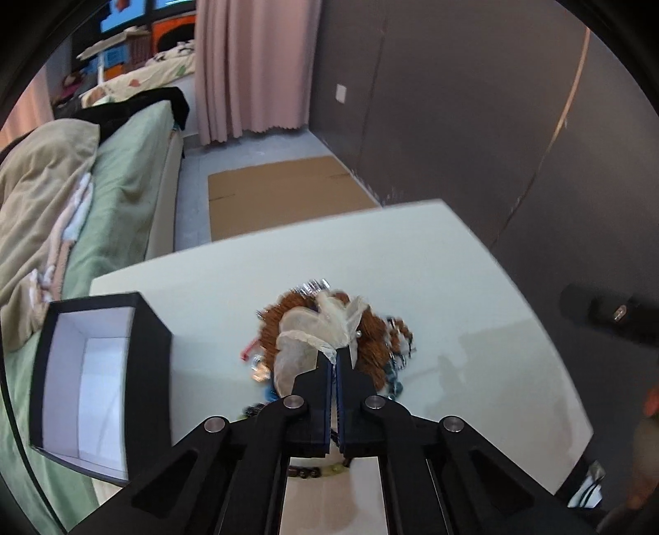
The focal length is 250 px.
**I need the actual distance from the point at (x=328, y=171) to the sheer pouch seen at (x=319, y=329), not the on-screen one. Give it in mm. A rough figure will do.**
1180

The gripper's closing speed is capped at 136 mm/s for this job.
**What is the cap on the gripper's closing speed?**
136 mm/s

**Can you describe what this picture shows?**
A black two-jaw gripper holds a sheer whitish item over a pile of hair accessories and beaded jewellery on a white table, with an open black box and a bed to the left.

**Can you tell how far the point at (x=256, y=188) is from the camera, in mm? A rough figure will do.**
1023

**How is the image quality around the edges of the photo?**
The corners are dark and the view is curved, as with a wide-angle lens.

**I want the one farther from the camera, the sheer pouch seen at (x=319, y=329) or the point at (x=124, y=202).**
point at (x=124, y=202)

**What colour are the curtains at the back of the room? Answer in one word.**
Pink

